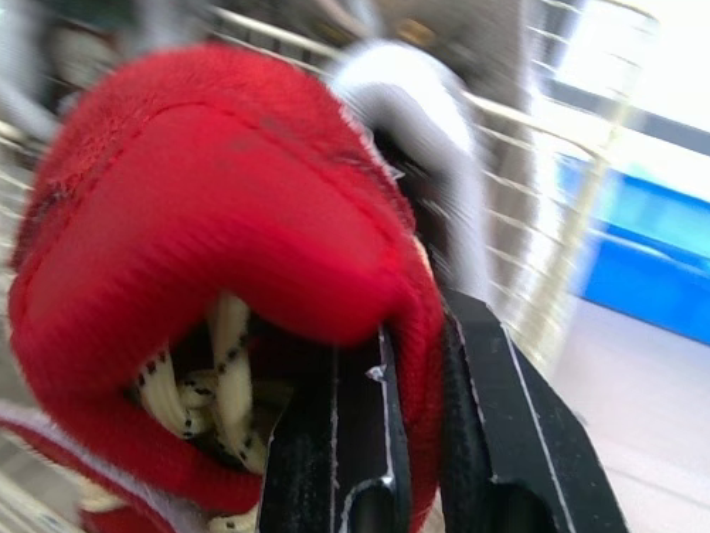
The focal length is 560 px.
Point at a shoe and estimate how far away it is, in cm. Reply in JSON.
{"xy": [218, 228], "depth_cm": 5.9}
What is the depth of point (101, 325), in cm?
6.2
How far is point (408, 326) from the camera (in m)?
0.07
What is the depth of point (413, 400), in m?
0.07
